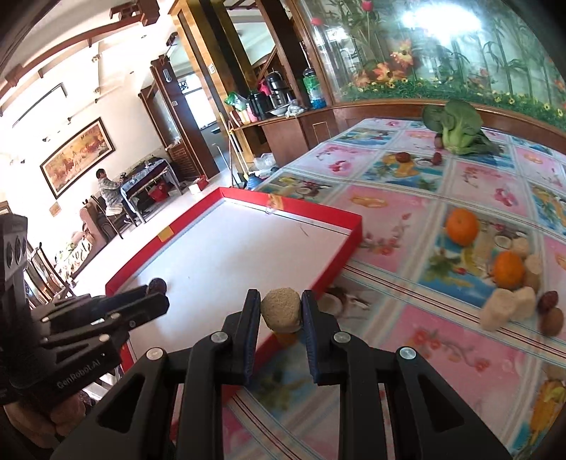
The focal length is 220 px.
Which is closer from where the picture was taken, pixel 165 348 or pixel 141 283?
pixel 165 348

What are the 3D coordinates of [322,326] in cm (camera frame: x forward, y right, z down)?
(8.5, 1.8, 3.6)

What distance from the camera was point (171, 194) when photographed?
3720mm

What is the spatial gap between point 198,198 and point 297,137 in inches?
80.15

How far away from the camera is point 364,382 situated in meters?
0.051

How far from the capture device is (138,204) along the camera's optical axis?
3259mm

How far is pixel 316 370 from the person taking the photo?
0.063m

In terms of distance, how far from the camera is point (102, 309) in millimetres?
124

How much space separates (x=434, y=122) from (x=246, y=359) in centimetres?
46.1

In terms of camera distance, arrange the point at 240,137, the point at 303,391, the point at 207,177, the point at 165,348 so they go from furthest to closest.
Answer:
the point at 207,177, the point at 240,137, the point at 165,348, the point at 303,391

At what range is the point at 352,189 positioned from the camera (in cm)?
29.9

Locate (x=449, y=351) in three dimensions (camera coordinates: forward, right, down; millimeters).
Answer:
(101, 116, 77)

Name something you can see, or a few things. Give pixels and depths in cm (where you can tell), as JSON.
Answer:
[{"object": "date", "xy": [157, 285], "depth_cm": 16.5}, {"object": "person", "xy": [106, 191], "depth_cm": 258.8}, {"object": "brown round fruit", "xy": [554, 321]}]

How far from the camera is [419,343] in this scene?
117 mm

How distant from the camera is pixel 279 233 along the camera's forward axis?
260mm

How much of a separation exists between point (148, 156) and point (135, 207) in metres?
1.819

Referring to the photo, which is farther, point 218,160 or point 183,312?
point 218,160

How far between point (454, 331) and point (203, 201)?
1.231 ft
